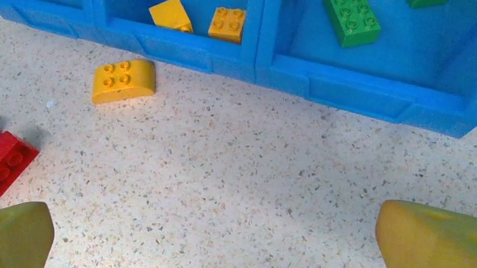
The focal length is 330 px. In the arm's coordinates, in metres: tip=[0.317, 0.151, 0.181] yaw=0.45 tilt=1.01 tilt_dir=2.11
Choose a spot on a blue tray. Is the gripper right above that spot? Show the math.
Blue tray: pixel (342, 93)
Going straight down, the gripper lands at: (248, 265)
Offset right in the picture ~ 0.080 m
Offset up in the picture ~ 0.111 m
Picture right, in the arm's axes = (cos(yaw), sin(yaw)) = (cos(0.45), sin(0.45)) = (0.900, 0.435)
Picture up, in the arm's axes = (-sin(yaw), cos(yaw)) = (-0.435, 0.900)
Move = offset right * picture right + offset up * picture up = 0.080 * (0.900, 0.435) + 0.111 * (-0.435, 0.900) = (0.024, 0.135) m
Goal = tip + move = (0.317, 0.151) + (0.024, 0.135) = (0.341, 0.286) m
Length of the move = sqrt(0.024**2 + 0.135**2) = 0.137 m
Lined up (within 0.02 m)? 0.137 >= 0.02, so no
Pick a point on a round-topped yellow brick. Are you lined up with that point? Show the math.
Round-topped yellow brick: pixel (124, 79)
Going straight down, the gripper lands at: (248, 265)
Offset right in the picture ~ -0.105 m
Offset up in the picture ~ 0.156 m
Picture right, in the arm's axes = (cos(yaw), sin(yaw)) = (cos(0.45), sin(0.45)) = (0.900, 0.435)
Picture up, in the arm's axes = (-sin(yaw), cos(yaw)) = (-0.435, 0.900)
Move = offset right * picture right + offset up * picture up = -0.105 * (0.900, 0.435) + 0.156 * (-0.435, 0.900) = (-0.162, 0.095) m
Goal = tip + move = (0.317, 0.151) + (-0.162, 0.095) = (0.155, 0.246) m
Length of the move = sqrt((-0.162)**2 + 0.095**2) = 0.188 m
Lined up (within 0.02 m)? 0.188 >= 0.02, so no
